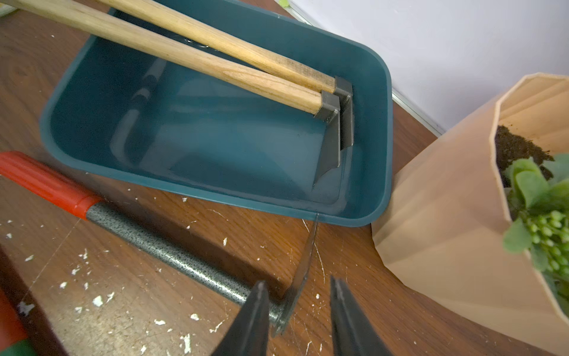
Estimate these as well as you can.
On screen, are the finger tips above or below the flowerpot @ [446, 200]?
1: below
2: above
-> 1: below
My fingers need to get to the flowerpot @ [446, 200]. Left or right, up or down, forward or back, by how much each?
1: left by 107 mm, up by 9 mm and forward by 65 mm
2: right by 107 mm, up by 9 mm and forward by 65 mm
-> 2: right by 107 mm, up by 9 mm and forward by 65 mm
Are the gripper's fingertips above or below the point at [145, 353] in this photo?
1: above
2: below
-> 1: above
